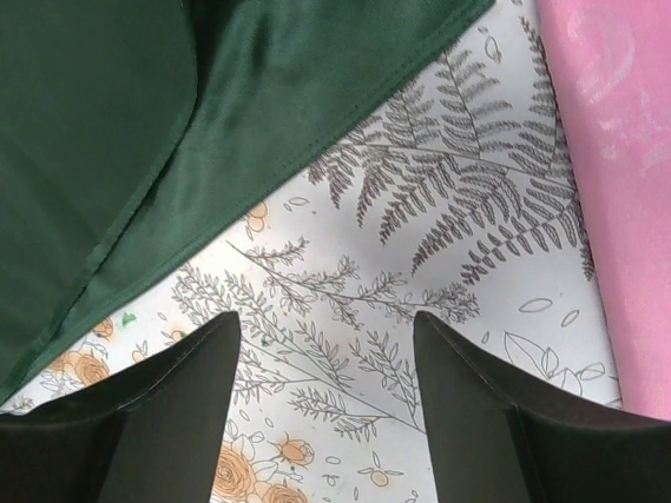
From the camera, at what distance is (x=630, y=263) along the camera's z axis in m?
0.163

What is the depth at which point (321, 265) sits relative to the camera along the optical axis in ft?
0.702

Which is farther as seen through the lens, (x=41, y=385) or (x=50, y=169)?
(x=41, y=385)

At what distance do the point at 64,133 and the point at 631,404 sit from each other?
0.972 ft

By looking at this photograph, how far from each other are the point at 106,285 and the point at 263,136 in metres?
0.135

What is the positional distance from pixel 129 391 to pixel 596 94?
16.0 cm

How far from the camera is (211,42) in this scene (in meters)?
0.204

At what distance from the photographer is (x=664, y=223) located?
156 mm

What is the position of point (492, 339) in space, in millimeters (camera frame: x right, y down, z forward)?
(66, 37, 195)

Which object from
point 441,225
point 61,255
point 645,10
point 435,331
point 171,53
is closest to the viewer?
point 435,331

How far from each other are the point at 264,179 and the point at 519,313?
0.408 ft

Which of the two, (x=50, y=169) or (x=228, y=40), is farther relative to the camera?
(x=50, y=169)

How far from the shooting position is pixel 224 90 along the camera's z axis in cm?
20.8

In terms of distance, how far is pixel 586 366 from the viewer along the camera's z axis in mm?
184

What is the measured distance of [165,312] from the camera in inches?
10.06

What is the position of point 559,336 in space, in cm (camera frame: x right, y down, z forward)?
(9.0, 3.4, 18.5)

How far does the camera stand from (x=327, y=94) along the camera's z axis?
0.633 feet

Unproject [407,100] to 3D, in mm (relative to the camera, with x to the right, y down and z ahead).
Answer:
(28, -59, 183)

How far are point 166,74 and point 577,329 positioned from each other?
8.29 inches

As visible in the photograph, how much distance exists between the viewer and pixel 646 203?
0.510ft

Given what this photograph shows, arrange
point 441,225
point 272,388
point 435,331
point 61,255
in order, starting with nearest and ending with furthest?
point 435,331, point 441,225, point 272,388, point 61,255

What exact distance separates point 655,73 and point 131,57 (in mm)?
215

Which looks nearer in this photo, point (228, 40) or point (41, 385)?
point (228, 40)
